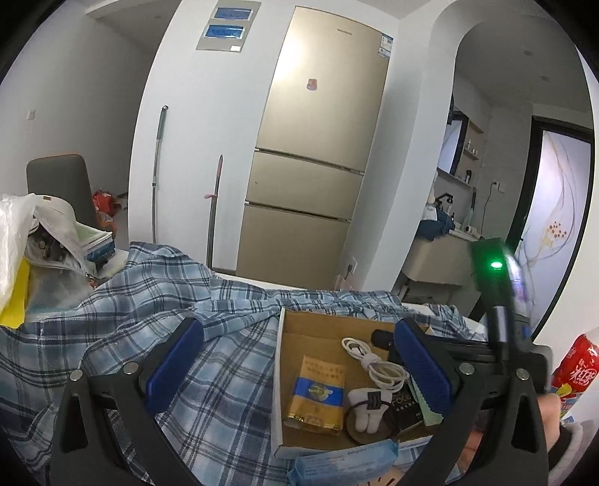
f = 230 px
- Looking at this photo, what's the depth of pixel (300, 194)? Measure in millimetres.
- 1026 millimeters.
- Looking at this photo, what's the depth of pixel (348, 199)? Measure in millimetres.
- 1068 millimeters.
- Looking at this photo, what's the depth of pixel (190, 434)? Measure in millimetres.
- 136 millimeters.
